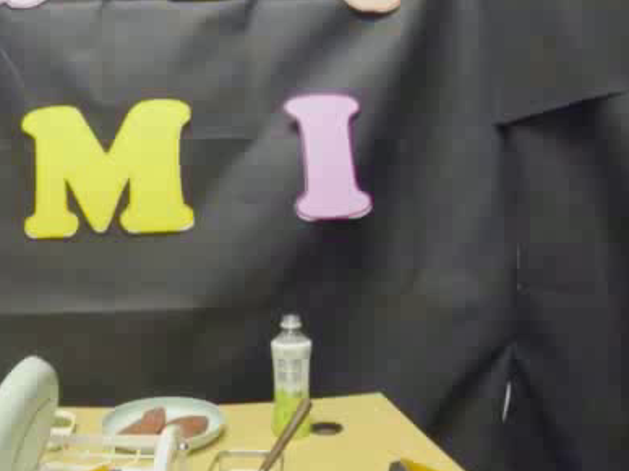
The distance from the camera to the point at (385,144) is 113 cm.
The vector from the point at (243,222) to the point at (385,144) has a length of 37 cm.
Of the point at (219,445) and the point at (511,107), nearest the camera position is the point at (219,445).
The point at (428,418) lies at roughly 111 cm from the camera.
